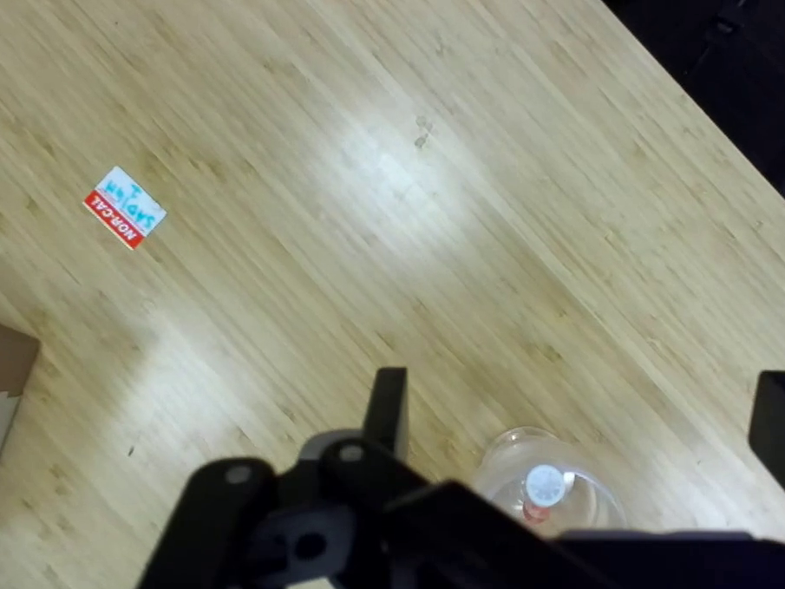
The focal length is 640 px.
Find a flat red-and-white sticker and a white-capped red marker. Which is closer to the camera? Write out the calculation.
Flat red-and-white sticker: at (125, 208), depth: about 45.7 cm
White-capped red marker: at (546, 486), depth: about 29.5 cm
Comparison: 29.5 < 45.7
Closer: white-capped red marker
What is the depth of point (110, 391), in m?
0.462
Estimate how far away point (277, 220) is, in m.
0.454
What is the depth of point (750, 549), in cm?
9.4
